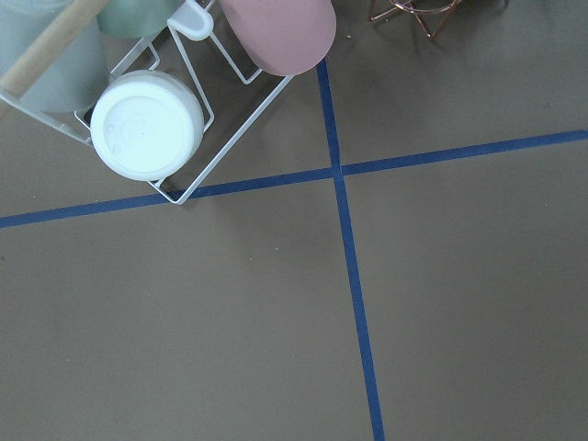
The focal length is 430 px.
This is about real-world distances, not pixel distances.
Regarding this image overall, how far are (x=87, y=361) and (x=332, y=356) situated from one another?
22.9cm

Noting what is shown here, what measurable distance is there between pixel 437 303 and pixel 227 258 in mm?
199

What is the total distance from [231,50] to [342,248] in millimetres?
217

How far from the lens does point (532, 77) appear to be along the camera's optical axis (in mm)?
401

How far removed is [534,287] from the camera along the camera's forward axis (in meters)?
0.39

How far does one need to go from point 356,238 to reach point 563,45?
0.27 metres

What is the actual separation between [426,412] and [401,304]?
101 millimetres

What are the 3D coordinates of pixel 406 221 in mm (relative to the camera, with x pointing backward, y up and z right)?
(-398, 1, 104)

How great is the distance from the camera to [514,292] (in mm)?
393

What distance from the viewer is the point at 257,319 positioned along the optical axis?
1.305 ft

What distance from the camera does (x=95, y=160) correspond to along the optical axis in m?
0.41

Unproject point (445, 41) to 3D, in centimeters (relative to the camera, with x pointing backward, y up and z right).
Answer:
(-40.5, 17.2, 14.3)

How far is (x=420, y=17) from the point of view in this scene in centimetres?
40.5

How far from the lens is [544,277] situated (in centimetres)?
39.2

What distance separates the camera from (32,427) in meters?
0.40

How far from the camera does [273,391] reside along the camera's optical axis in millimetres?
394

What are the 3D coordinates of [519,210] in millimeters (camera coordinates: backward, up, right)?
(-396, 11, 209)

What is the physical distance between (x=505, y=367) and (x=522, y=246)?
0.11m
